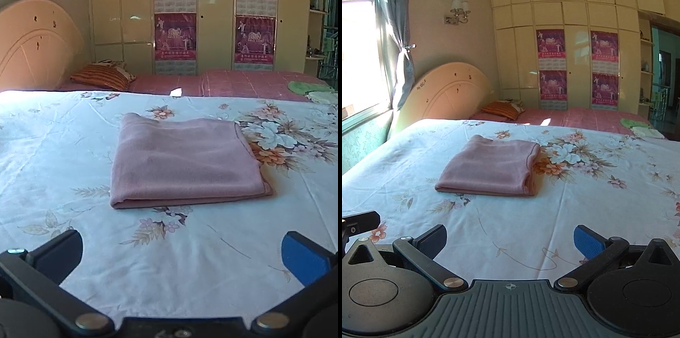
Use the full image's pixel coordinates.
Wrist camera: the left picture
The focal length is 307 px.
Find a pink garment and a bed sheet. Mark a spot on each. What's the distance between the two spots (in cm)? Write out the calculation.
Pink garment: at (187, 162), depth ≈ 50.2 cm
Bed sheet: at (27, 170), depth ≈ 51.4 cm
Difference in the image plane ≈ 29.6 cm
Depth difference = 51.4 - 50.2 = 1.2 cm
Total distance = √(difference in the image plane² + depth difference²) = √(29.6² + 1.2²) = 29.6 cm
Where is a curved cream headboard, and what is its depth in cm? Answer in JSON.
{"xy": [27, 47], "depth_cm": 138.8}
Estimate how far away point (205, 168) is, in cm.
49.2
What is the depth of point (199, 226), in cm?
40.6
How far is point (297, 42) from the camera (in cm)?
264.9
